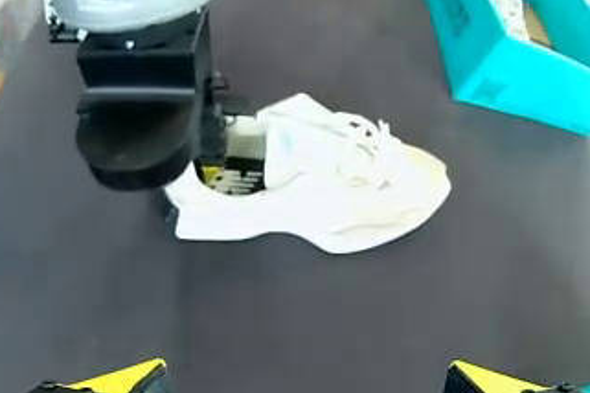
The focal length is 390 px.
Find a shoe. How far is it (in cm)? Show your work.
Position in the image: (346, 188)
Opposite edges: (303, 237), (315, 102)
Size in pixels = √((315 − 303)² + (237 − 102)²) = 136 px
Physical size ≈ 12.4 cm
Distance from the camera = focal length × physical size / size in pixels = 390 × 12.4 / 136 = 35.6 cm
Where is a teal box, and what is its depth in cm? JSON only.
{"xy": [570, 87], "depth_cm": 43.5}
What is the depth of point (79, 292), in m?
0.33
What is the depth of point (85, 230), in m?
0.35
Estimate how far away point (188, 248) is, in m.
0.37
